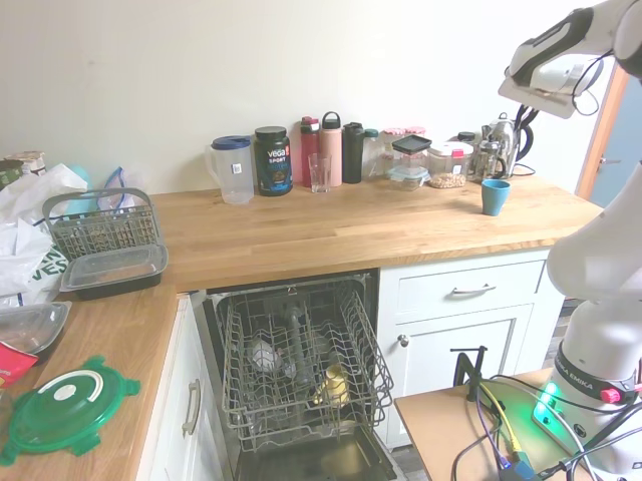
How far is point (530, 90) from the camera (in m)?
1.028
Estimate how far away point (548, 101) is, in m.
1.024
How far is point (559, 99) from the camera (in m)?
1.008
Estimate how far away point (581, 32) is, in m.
0.686
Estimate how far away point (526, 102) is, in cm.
105.5
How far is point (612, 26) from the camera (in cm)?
64.2
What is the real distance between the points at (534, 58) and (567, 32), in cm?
9.4
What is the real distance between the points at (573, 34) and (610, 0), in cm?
6.5
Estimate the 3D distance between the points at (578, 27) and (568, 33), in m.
0.022
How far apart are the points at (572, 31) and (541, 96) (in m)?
0.350
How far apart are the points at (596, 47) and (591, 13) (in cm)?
5.7
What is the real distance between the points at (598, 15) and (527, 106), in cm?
41.4
